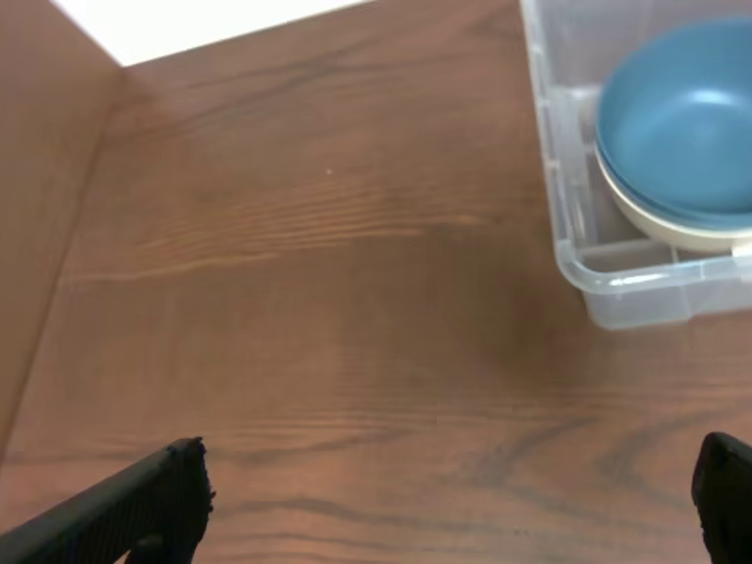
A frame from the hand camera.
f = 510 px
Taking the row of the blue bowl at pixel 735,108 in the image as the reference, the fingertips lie below it.
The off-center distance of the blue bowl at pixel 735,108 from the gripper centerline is 23.2 centimeters to the right.
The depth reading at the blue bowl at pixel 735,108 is 39.6 centimeters.
